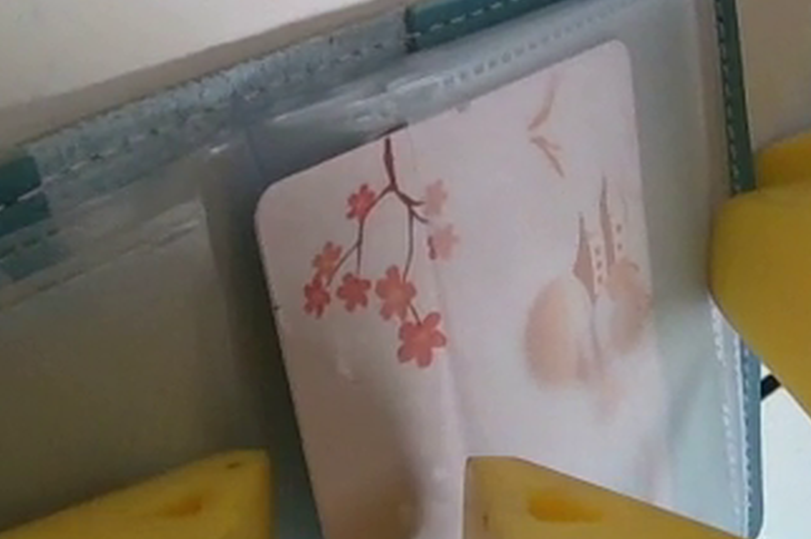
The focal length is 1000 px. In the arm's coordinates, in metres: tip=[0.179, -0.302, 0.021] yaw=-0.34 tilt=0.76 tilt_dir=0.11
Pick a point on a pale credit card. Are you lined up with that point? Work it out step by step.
Pale credit card: pixel (487, 260)
Spot straight below the gripper: (339, 483)
Offset right in the picture ~ 0.022 m
Offset up in the picture ~ 0.018 m
Picture right, in the arm's axes = (cos(yaw), sin(yaw)) = (cos(-0.34), sin(-0.34)) = (0.943, -0.333)
Picture up, in the arm's axes = (-sin(yaw), cos(yaw)) = (0.333, 0.943)
Move = offset right * picture right + offset up * picture up = 0.022 * (0.943, -0.333) + 0.018 * (0.333, 0.943) = (0.027, 0.010) m
Goal = tip + move = (0.179, -0.302) + (0.027, 0.010) = (0.206, -0.292) m
Distance to move = sqrt(0.027**2 + 0.010**2) = 0.029 m
Lined up (within 0.02 m)? 0.029 >= 0.02, so no
